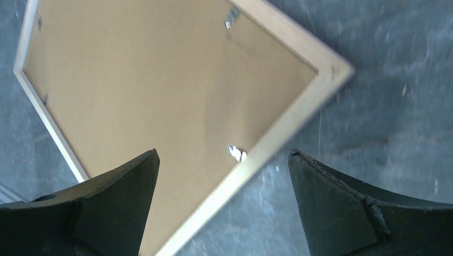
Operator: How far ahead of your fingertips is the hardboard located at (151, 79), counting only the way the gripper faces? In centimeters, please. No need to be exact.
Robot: 13 cm
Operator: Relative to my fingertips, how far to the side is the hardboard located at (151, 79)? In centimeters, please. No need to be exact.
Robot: left 8 cm
